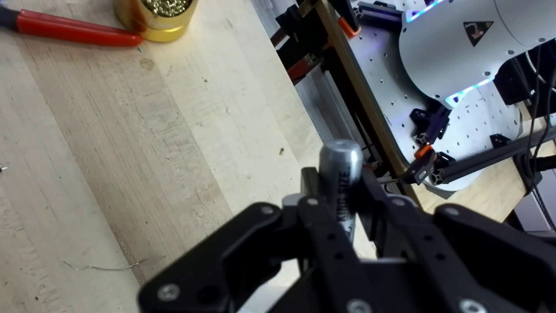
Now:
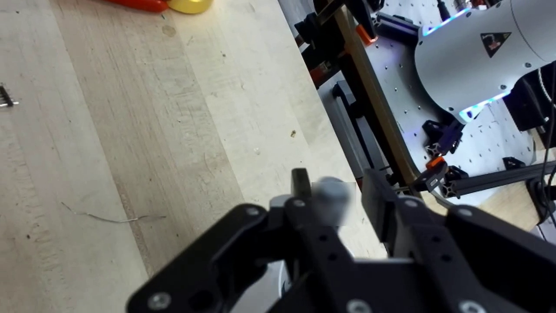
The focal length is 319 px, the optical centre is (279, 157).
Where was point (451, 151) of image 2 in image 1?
[439, 137]
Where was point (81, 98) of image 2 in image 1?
[68, 152]
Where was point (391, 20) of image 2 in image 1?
[373, 9]
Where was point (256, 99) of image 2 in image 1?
[242, 122]
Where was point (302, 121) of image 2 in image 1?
[290, 136]
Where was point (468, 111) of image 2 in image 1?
[454, 97]
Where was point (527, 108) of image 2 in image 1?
[514, 82]
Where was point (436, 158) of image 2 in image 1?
[424, 147]
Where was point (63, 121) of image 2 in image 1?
[53, 178]
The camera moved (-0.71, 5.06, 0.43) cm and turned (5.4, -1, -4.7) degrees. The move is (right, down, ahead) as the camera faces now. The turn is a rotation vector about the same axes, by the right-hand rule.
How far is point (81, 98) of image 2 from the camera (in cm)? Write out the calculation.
Match in image 1: (68, 152)
Lens distortion: small
With the camera's turn undone = (68, 152) rotated by (-5.4, 1, 4.7) degrees = (76, 165)
Shift in y = 165 - 98 = 67 px
Pixels from centre = 165 - 157 = 8 px
Depth = (focal length * move down - pixels from centre * move ahead) / shift = (319 * 5.06 - 8 * 0.43) / 67 = (1614.14 - 3.44) / 67 = 1610.7 / 67 = 24.0 cm
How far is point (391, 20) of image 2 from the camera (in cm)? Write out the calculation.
Match in image 1: (373, 9)
Lens distortion: small
With the camera's turn undone = (373, 9) rotated by (-5.4, 1, 4.7) degrees = (386, 51)
Shift in y = 51 - 20 = 31 px
Pixels from centre = 51 - 157 = -106 px
Depth = (focal length * move down - pixels from centre * move ahead) / shift = (319 * 5.06 - (-106) * 0.43) / 31 = (1614.14 - (-45.58)) / 31 = 1659.72 / 31 = 53.5 cm
